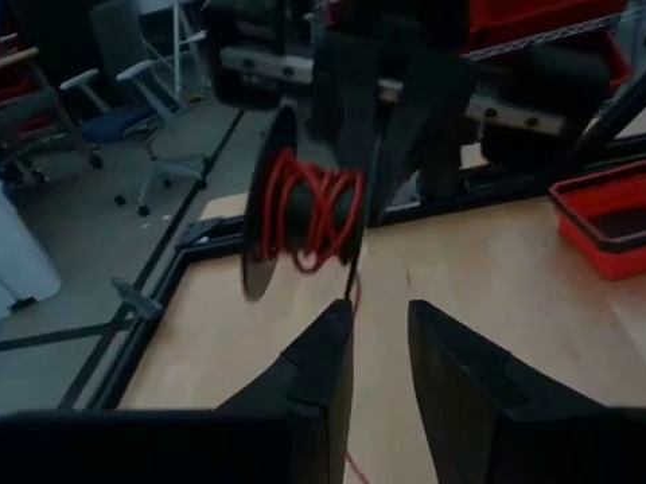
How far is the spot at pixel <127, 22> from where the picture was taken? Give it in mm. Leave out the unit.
2654
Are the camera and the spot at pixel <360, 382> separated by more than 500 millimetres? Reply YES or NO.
NO.
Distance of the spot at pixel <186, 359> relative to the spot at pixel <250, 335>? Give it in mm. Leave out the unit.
72
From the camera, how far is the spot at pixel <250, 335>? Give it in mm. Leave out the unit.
471
